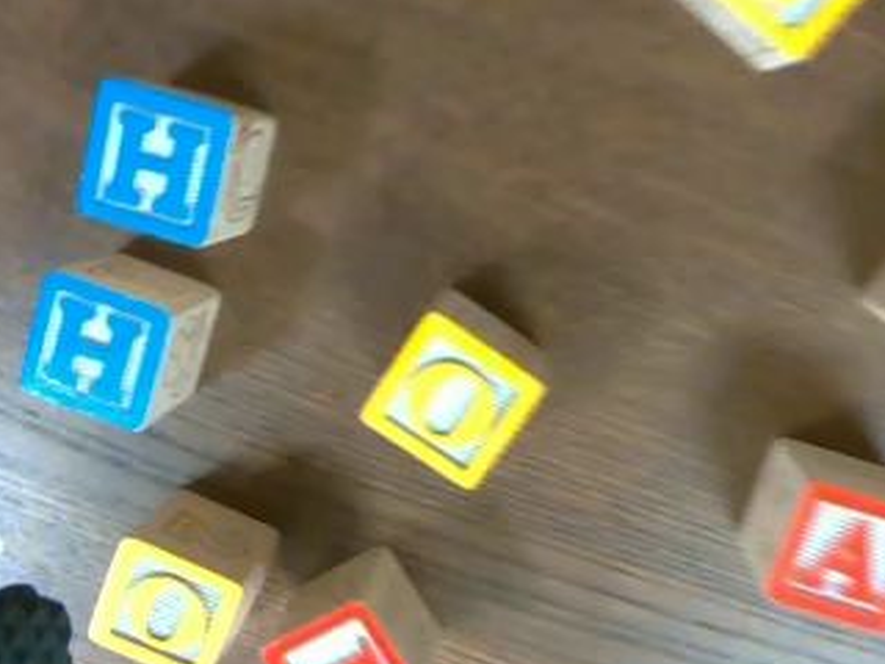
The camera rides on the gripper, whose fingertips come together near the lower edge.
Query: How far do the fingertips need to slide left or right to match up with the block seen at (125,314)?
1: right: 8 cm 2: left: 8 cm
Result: 2: left: 8 cm
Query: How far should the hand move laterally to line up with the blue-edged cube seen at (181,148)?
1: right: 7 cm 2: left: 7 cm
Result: 2: left: 7 cm
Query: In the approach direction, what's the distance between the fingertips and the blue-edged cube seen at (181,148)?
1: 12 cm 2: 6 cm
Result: 1: 12 cm
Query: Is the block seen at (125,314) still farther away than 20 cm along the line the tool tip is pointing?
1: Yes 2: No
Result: 2: No
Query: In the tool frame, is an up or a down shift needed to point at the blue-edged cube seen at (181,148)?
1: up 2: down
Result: 1: up
